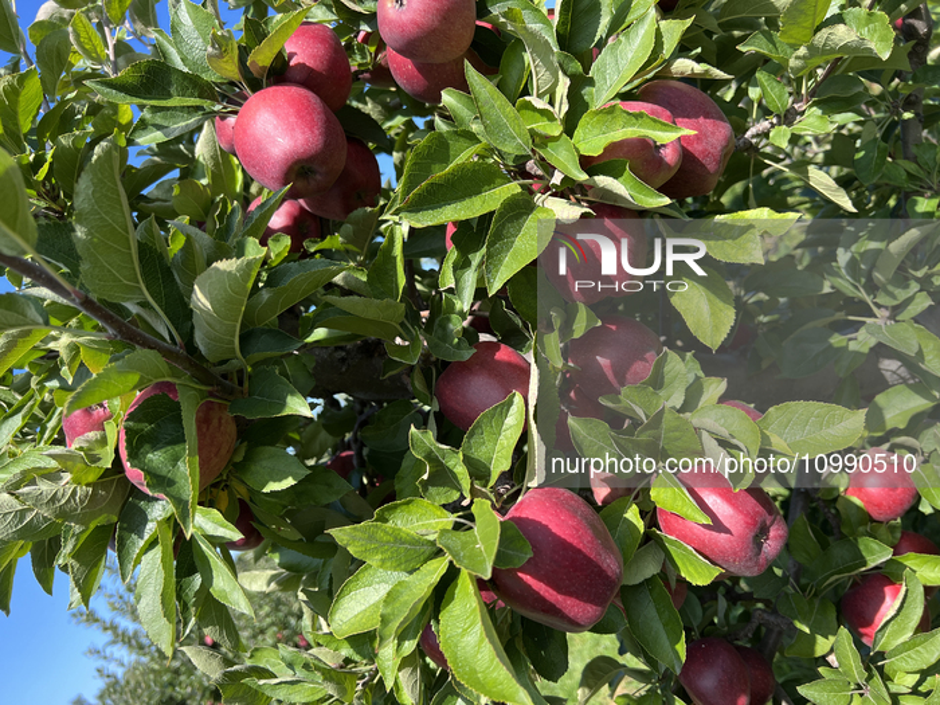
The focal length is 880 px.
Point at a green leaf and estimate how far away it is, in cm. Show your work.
Location: (159, 592)
Opposite edges: (159, 524), (164, 653)
Size in pixels = √((164 - 159)² + (653 - 524)²) = 129 px
True size ≈ 7.4 cm
Distance from the camera = focal length × true size / size in pixels = 880 × 7.4 / 129 = 50.5 cm
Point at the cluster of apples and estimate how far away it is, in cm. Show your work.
Location: (304, 138)
Opposite edges: (298, 28), (301, 251)
Size in pixels = √((301 - 298)² + (251 - 28)²) = 223 px
True size ≈ 14.7 cm
Distance from the camera = focal length × true size / size in pixels = 880 × 14.7 / 223 = 58.0 cm
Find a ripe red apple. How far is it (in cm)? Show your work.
Location: (561, 561)
Opposite edges: (551, 488), (570, 630)
Size in pixels = √((570 - 551)² + (630 - 488)²) = 143 px
True size ≈ 7.7 cm
Distance from the camera = focal length × true size / size in pixels = 880 × 7.7 / 143 = 47.4 cm
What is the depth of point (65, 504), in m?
0.493
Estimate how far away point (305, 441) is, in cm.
79.0
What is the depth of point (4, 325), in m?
0.443
